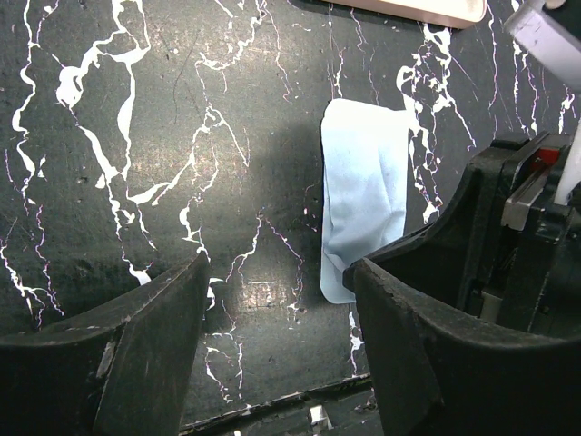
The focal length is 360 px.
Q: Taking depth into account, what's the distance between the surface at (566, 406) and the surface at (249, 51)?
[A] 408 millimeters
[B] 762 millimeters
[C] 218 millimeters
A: C
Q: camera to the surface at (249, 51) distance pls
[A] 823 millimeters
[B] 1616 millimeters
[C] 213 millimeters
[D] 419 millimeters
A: C
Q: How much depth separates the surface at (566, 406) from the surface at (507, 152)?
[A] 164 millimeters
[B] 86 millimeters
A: B
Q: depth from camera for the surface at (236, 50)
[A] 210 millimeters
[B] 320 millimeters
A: A
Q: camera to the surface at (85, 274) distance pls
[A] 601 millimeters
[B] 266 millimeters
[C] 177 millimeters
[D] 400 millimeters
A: C
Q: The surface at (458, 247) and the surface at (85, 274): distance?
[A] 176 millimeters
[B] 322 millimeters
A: A
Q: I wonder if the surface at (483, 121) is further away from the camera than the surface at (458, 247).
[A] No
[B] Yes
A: B
